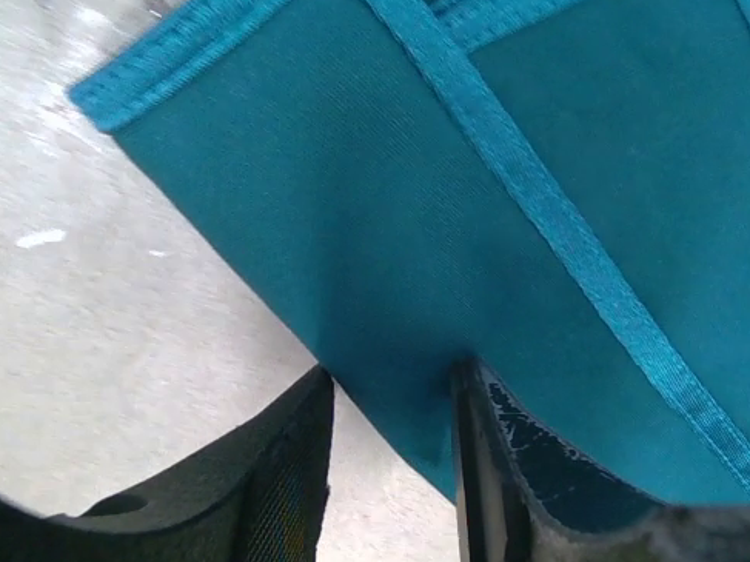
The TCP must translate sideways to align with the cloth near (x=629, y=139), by forty-five millimetres to the right.
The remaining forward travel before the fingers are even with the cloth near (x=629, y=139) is twenty-three millimetres.
